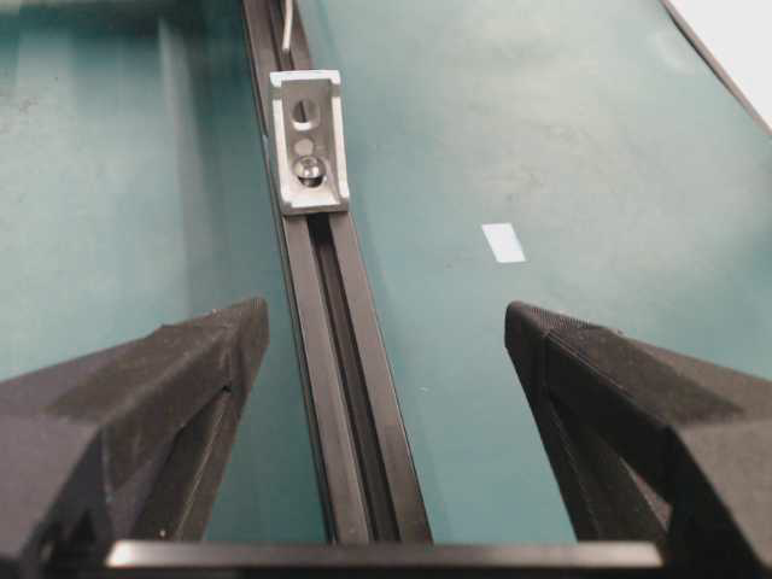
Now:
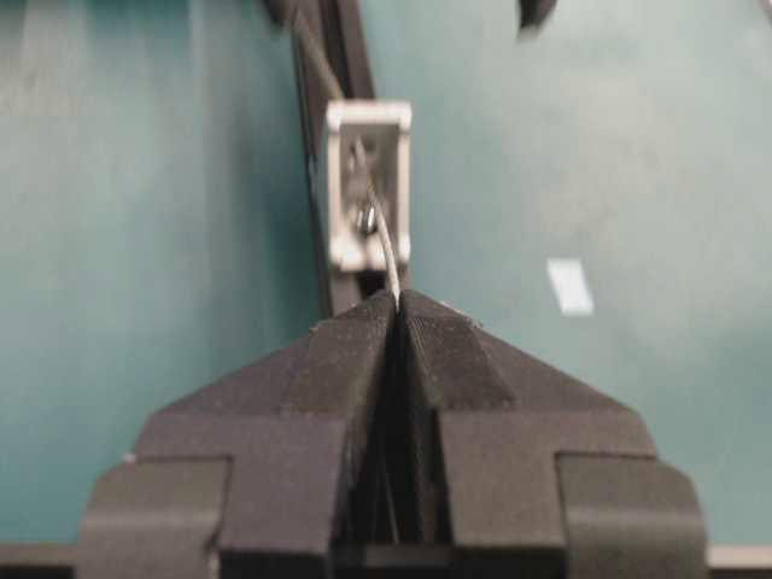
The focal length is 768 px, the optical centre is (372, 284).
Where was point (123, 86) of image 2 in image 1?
[105, 107]
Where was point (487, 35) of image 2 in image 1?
[422, 50]
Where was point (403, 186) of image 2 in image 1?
[339, 141]
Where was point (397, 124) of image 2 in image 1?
[329, 88]
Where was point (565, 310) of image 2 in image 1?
[499, 262]
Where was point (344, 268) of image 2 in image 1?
[294, 211]
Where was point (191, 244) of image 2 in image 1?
[169, 225]
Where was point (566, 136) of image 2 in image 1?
[495, 124]
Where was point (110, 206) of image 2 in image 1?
[97, 200]
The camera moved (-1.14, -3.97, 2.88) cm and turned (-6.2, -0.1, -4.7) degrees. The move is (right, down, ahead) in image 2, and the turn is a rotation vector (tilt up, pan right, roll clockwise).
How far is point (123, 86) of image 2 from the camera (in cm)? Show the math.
In image 1: (105, 107)
Lens distortion: small
Corrected for the turn = (105, 107) rotated by (6.2, 0.1, 4.7) degrees = (117, -5)
Parallax in y = -5 − 86 = -91 px
Pixels from centre = -5 − 284 = -289 px
Depth = (focal length × move down − pixels from centre × move ahead) / parallax = (768 × (-3.97) − (-289) × 2.88) / (-91) = (-3048.96 − (-832.32)) / (-91) = -2216.64 / (-91) = 24.4 cm
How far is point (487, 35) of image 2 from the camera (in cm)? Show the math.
In image 1: (422, 50)
Lens distortion: small
Corrected for the turn = (422, 50) rotated by (6.2, 0.1, 4.7) degrees = (449, -39)
Parallax in y = -39 − 35 = -74 px
Pixels from centre = -39 − 284 = -323 px
Depth = (focal length × move down − pixels from centre × move ahead) / parallax = (768 × (-3.97) − (-323) × 2.88) / (-74) = (-3048.96 − (-930.24)) / (-74) = -2118.72 / (-74) = 28.6 cm
